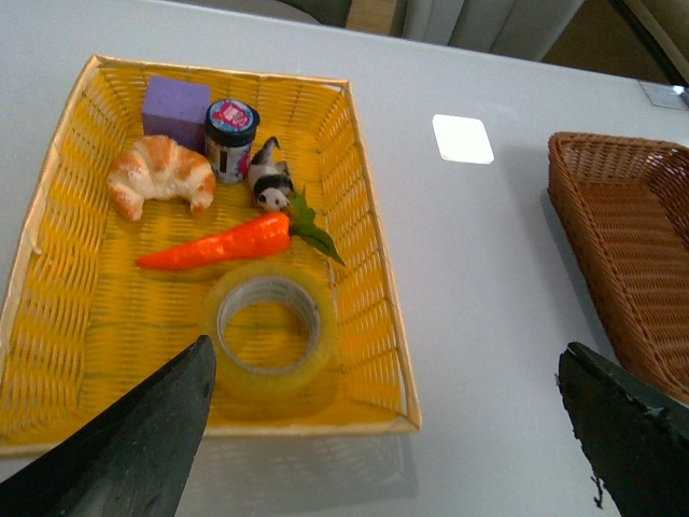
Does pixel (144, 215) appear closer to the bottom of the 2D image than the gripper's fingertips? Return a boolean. False.
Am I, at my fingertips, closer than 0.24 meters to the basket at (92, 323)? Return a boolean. False
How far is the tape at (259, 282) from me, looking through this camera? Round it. Around 0.36 meters.
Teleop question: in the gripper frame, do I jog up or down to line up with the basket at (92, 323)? It's down in the gripper's frame.
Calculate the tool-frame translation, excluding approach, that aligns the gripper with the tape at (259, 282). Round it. Shift 0.08 meters to the left and 0.13 meters down.
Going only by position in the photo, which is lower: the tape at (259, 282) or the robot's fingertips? The robot's fingertips are lower in the photo.
